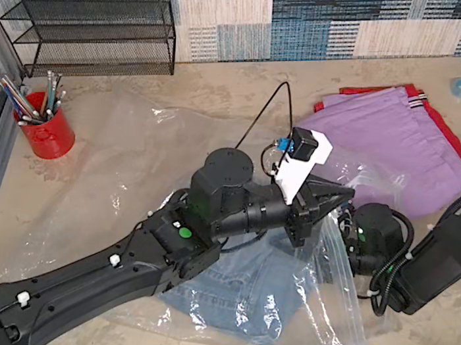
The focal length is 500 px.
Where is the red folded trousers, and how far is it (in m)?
(413, 94), 1.112 m
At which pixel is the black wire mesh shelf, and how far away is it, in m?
(79, 0), 1.118 m
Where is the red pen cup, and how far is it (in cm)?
(50, 137), 101.5 cm
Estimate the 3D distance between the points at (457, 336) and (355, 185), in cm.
37.6
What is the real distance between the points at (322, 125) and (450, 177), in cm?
26.7
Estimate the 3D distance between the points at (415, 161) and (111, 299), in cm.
68.7
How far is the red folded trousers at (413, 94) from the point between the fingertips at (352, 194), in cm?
51.7
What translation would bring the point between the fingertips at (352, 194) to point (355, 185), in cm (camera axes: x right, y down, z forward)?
0.4, -1.3, -0.1
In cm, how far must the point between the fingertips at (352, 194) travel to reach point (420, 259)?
12.2
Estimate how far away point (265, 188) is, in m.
0.638
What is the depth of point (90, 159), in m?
1.019
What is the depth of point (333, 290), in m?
0.694
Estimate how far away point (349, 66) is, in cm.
123.5
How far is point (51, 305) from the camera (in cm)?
46.1
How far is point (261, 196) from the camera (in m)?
0.627
